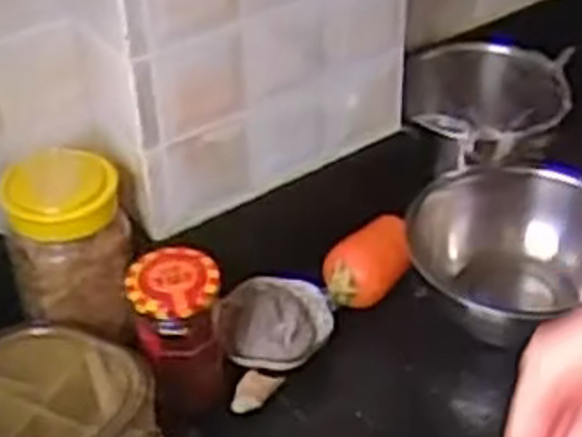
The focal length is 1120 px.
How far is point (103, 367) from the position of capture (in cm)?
77.0

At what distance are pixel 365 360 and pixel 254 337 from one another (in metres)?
0.09

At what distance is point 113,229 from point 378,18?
0.26 m

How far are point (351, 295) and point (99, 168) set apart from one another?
0.23 meters

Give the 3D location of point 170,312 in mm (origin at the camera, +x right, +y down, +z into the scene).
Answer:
(-83, 65, 779)

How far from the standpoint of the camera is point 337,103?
92.3 centimetres

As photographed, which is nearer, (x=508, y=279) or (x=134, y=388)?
(x=134, y=388)

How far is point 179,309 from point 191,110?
0.14m

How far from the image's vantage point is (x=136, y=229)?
87.0cm

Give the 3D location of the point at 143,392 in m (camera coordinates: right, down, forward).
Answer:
(-0.099, 0.118, 0.765)

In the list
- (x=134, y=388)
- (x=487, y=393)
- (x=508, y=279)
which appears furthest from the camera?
(x=508, y=279)

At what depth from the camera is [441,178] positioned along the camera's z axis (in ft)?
3.16

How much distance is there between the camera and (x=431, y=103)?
0.98 m

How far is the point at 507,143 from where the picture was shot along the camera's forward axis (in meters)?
0.95

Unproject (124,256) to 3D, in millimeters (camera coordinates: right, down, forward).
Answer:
(-122, 28, 839)

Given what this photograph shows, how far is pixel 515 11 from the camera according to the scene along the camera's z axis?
1.13m

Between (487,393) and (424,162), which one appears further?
(424,162)

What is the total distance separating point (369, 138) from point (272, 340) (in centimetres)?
20.1

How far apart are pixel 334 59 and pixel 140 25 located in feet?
0.57

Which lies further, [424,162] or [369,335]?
[424,162]

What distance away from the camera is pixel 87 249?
2.632ft

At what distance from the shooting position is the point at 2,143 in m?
0.83

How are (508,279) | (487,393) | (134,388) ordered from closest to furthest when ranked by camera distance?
1. (134,388)
2. (487,393)
3. (508,279)
